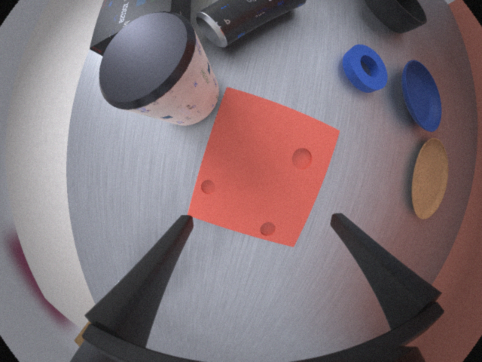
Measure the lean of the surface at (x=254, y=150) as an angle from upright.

about 90 deg

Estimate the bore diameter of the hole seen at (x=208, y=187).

about 0.6in

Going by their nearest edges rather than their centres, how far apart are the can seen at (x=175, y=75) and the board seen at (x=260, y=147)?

about 0.2in

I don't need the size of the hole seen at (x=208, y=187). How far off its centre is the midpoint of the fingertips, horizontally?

about 2.0in

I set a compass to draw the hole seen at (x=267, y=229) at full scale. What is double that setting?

about 0.7in

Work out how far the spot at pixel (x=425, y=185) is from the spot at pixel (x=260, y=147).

about 12.3in

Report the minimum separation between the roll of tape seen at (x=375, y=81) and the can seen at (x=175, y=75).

about 6.4in

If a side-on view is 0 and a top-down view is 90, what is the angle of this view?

about 79 deg

